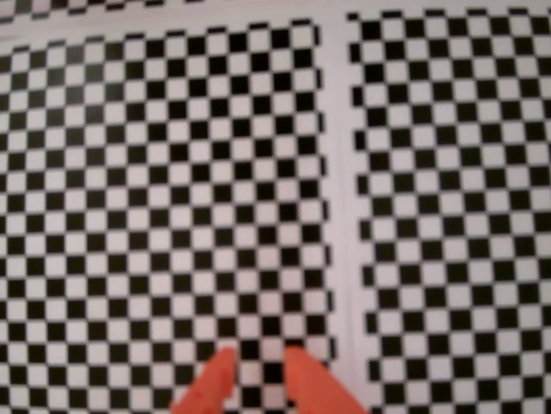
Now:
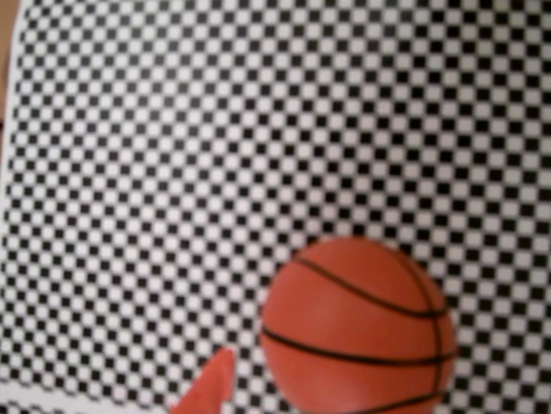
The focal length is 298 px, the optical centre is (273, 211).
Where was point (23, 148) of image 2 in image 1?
out of view
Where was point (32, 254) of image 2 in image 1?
out of view
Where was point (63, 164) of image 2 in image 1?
out of view
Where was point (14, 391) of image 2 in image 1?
out of view
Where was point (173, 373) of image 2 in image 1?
out of view
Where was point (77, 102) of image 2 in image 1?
out of view
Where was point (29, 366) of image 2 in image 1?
out of view
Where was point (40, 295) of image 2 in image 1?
out of view
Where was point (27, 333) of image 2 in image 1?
out of view
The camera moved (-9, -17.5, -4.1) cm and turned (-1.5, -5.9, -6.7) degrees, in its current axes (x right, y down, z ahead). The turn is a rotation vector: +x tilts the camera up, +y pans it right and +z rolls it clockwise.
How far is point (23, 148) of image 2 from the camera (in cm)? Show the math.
Same point in image 1: out of view, so can't triangulate
Estimated depth: about 14.7 cm
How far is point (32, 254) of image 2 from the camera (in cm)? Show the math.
Same point in image 1: out of view, so can't triangulate
Estimated depth: about 14.8 cm
